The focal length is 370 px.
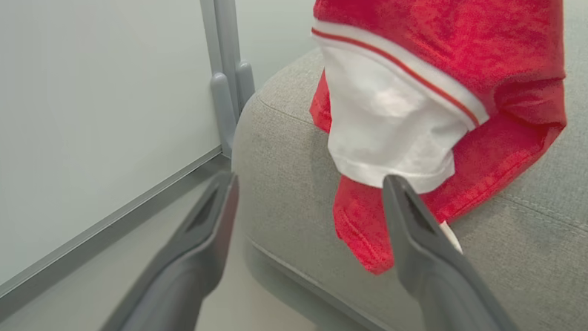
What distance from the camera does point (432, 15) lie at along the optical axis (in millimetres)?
225

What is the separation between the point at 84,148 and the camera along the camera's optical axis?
557 millimetres

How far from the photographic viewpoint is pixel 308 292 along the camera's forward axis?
0.596 meters

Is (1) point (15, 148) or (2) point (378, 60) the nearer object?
(2) point (378, 60)

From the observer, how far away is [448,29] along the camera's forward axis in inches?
9.08

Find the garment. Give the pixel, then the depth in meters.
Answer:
(455, 7), 0.227 meters

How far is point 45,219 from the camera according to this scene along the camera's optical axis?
54.5 centimetres

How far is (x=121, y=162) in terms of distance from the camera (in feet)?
2.031

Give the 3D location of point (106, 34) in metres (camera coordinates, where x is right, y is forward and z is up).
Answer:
(-0.271, 0.520, 0.190)

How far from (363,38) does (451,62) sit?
0.196ft

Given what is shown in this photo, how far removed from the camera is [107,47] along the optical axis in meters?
0.529

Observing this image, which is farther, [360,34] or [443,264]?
[360,34]

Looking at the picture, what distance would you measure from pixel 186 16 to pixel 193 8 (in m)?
0.022

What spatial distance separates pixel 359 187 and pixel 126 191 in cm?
48.8

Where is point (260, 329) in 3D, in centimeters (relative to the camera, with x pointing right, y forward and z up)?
(-5.0, 54.7, -25.0)

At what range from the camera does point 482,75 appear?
23.5cm

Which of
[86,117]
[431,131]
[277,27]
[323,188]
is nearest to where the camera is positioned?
[431,131]

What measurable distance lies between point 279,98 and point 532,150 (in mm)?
269
